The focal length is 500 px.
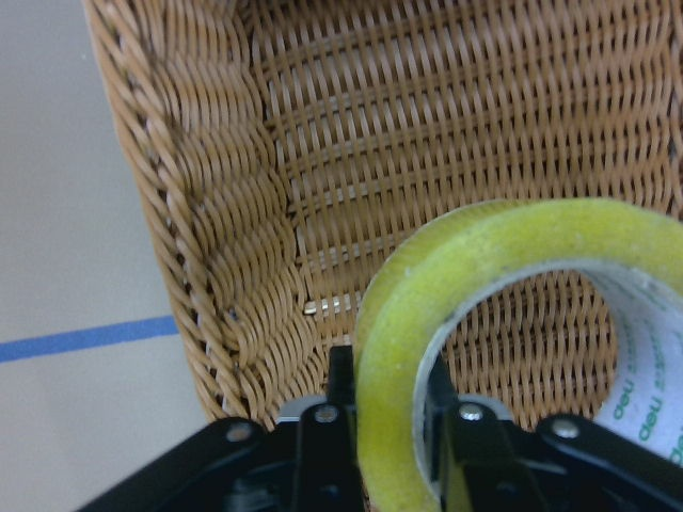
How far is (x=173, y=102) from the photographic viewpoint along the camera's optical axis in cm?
17.0

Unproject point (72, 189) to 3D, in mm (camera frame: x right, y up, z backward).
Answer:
(-131, 31, -234)

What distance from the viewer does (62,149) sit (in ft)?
0.752

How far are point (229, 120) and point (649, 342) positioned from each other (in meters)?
0.173

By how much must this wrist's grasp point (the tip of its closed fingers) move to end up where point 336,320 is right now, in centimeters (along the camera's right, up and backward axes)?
(-1.8, 0.7, -8.0)

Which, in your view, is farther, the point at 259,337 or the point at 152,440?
the point at 152,440

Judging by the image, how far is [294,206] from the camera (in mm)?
226

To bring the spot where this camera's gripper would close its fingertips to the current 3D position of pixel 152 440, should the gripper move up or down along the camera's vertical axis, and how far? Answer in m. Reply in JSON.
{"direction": "down", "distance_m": 0.063}

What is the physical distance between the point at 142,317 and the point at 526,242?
0.668ft

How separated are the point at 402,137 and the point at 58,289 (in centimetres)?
18.4

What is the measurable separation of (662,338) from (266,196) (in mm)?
154

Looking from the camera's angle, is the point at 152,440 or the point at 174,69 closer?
the point at 174,69

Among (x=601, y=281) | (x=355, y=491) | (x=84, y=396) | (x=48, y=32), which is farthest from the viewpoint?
(x=84, y=396)

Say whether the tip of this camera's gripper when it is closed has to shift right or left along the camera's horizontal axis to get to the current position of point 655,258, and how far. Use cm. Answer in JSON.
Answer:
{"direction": "right", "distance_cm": 6.3}

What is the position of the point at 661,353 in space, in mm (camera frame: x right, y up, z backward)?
(103, -33, -164)

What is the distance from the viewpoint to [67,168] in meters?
0.231

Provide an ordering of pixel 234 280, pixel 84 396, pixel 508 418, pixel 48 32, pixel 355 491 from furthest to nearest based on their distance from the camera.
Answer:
1. pixel 84 396
2. pixel 48 32
3. pixel 234 280
4. pixel 508 418
5. pixel 355 491

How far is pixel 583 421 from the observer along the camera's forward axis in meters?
0.105

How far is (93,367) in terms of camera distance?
0.260 metres

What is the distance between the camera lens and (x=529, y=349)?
245 millimetres

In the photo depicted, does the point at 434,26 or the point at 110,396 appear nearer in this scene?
the point at 434,26

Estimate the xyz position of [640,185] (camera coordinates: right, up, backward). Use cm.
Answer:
(13.2, 3.1, -22.6)

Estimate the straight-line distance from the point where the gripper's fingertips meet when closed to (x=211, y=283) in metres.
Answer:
0.071

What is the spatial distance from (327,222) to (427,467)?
125mm

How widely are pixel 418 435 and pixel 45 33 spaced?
0.225 metres

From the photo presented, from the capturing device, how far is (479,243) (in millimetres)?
117

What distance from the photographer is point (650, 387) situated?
170 millimetres
